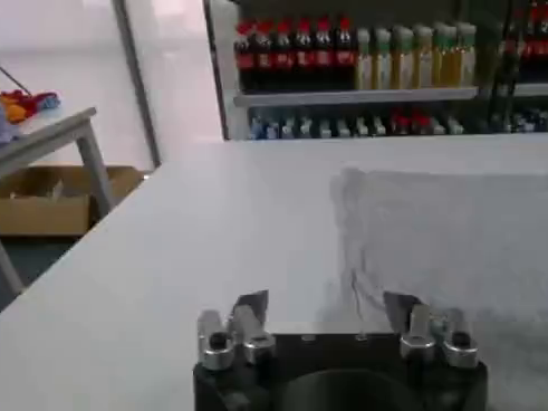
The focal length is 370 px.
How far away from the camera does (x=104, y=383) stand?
256 mm

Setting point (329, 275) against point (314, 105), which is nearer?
point (329, 275)

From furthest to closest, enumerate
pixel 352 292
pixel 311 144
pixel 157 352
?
pixel 311 144, pixel 352 292, pixel 157 352

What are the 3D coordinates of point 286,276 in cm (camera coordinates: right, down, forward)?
(1.2, 6.5, 33.9)

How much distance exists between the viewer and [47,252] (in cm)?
189.0

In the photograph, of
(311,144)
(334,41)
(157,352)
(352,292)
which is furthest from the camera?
(334,41)

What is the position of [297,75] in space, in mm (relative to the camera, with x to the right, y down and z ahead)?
(89, -478, 1357)

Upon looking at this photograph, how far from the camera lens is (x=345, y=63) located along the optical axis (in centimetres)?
130.6

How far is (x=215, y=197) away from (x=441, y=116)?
1296 millimetres

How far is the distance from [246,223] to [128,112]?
1978 millimetres

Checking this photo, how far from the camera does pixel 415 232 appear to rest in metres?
0.38

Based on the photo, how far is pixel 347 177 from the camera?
0.52 metres

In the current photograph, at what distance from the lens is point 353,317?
28.5 cm

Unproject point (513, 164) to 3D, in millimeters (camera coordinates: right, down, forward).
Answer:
(351, -60, 509)

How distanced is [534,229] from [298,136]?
114.1 centimetres

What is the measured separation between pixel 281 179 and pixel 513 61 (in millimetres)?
1029

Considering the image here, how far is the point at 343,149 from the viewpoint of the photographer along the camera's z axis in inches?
24.39

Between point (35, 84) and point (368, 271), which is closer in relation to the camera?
point (368, 271)

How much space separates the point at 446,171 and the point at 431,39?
3.133 ft

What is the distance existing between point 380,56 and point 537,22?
1.780 feet

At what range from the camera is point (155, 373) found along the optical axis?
259mm

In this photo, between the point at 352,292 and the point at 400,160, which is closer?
the point at 352,292

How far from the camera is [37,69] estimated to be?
212.3 cm
